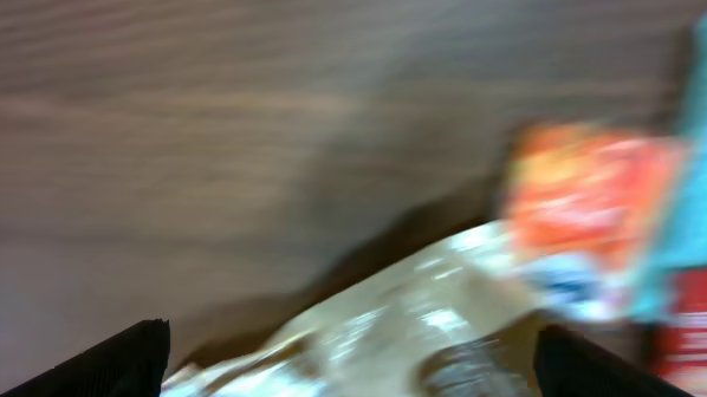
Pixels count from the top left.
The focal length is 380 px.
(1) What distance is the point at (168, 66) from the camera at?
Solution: 18.3 centimeters
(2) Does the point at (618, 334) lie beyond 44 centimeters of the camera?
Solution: Nope
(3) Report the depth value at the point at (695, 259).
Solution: 14.4 centimeters
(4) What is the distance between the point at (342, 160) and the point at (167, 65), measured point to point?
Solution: 9.6 centimeters
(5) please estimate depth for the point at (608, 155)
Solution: 13.8 centimeters
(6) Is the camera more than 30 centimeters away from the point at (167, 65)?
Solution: Nope
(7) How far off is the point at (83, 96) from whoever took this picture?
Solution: 19.4 centimeters
